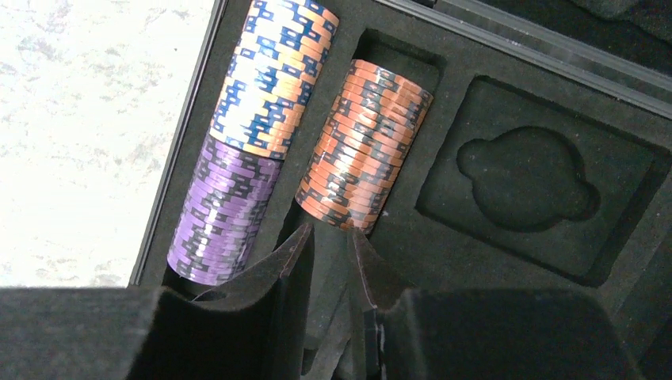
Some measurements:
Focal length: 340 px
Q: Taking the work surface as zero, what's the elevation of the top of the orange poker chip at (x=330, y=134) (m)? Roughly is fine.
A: 0.07 m
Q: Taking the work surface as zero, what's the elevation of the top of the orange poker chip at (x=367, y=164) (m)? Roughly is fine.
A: 0.07 m
